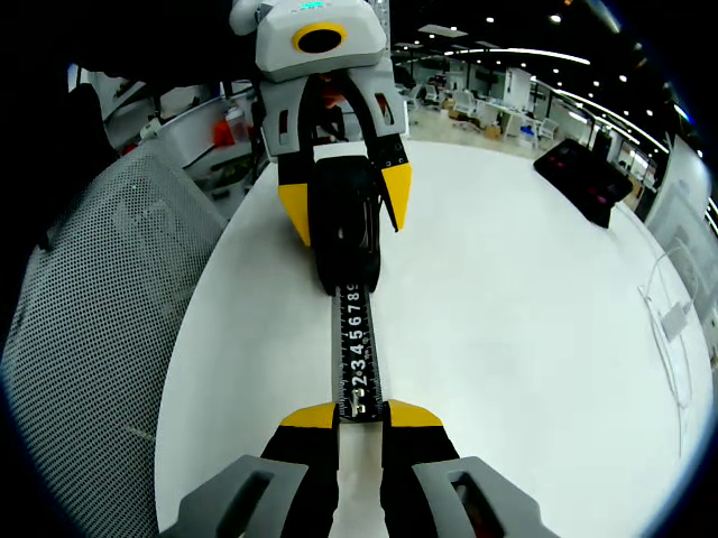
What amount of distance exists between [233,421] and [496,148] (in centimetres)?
338.8

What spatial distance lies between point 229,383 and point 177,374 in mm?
53

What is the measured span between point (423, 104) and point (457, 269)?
506.5cm

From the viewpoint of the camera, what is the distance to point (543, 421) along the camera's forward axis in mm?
103

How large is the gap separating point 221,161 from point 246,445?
121.4cm

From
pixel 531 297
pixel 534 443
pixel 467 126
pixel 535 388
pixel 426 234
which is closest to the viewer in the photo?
pixel 534 443

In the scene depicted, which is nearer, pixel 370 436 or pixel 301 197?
pixel 370 436

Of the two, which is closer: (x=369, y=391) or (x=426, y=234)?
(x=369, y=391)

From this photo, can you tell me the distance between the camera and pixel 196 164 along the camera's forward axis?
844 millimetres

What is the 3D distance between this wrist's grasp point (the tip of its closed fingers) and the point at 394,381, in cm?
1.9

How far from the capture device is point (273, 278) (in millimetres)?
191

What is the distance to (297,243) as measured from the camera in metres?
0.217

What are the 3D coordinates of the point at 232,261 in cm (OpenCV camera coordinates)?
(-12.4, -2.2, 20.7)

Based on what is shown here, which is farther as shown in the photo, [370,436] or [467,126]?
[467,126]

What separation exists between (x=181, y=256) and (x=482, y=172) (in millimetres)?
433

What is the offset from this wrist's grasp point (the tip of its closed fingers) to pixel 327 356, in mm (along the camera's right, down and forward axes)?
(-25, -16, 21)

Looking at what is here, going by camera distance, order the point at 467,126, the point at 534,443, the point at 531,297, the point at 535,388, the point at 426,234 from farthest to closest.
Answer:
the point at 467,126
the point at 426,234
the point at 531,297
the point at 535,388
the point at 534,443

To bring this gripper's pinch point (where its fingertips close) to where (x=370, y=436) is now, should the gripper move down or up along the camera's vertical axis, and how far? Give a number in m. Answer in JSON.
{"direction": "down", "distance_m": 0.023}

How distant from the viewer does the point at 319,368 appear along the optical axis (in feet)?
0.465

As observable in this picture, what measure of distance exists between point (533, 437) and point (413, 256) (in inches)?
6.74

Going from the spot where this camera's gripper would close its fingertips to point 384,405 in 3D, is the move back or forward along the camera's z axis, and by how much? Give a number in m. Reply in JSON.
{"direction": "back", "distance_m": 0.020}

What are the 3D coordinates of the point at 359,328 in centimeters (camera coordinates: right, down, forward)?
(-0.1, 2.8, 14.7)

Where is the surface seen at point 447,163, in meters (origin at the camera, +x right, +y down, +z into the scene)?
(0.139, -0.195, 0.328)

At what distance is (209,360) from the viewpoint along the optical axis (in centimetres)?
14.4

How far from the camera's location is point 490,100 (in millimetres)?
2665

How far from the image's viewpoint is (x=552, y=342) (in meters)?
0.137

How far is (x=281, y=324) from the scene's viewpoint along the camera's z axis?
0.163 meters
